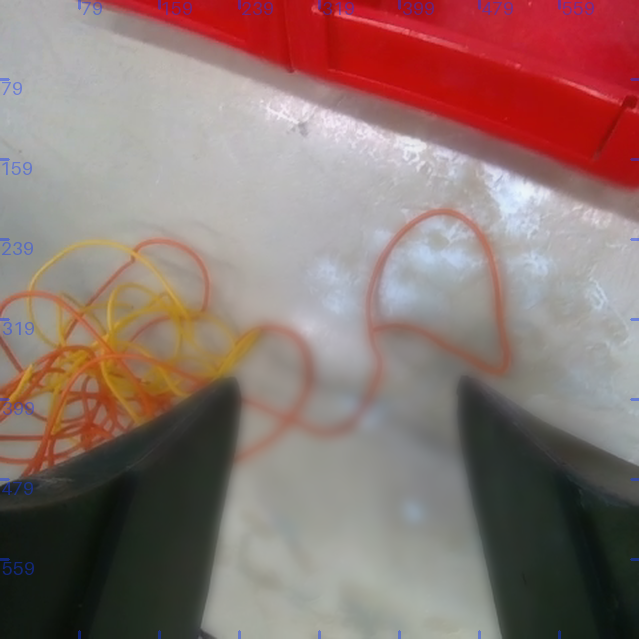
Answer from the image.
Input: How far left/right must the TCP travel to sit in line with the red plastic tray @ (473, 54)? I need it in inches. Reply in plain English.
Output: From here, 1.4 inches to the right.
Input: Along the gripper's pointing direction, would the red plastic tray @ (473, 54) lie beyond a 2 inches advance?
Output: Yes
